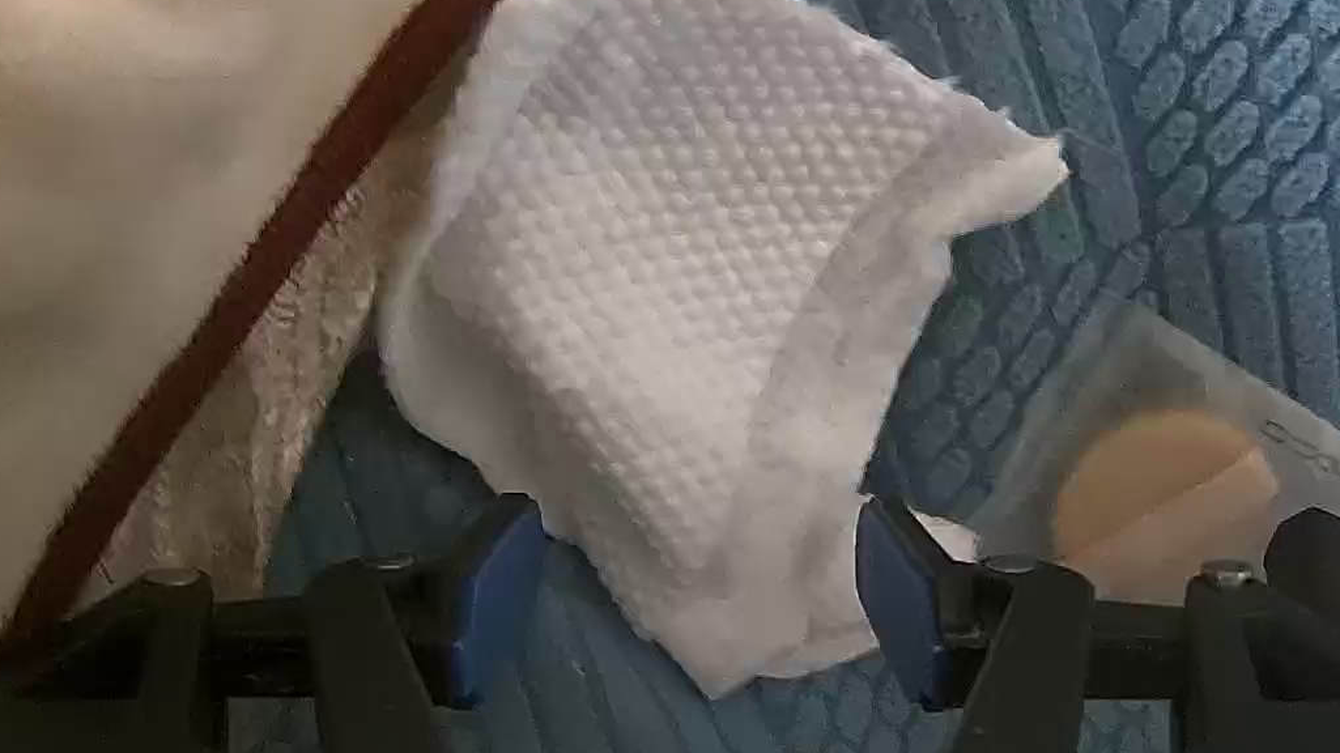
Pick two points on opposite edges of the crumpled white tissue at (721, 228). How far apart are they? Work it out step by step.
Actual span ≈ 9.0 cm
Edges: (588, 560), (812, 4)
Span in pixels = √((812 - 588)² + (560 - 4)²) = 599 px
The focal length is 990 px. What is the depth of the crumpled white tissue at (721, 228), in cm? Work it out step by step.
Depth = focal length × actual span / span in pixels = 990 × 9.0 / 599 = 14.9 cm
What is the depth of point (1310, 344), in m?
0.152
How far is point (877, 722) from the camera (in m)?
0.164
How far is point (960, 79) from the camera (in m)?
0.142
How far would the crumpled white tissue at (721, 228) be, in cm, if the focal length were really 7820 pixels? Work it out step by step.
Depth = focal length × actual span / span in pixels = 7820 × 9.0 / 599 = 117.5 cm
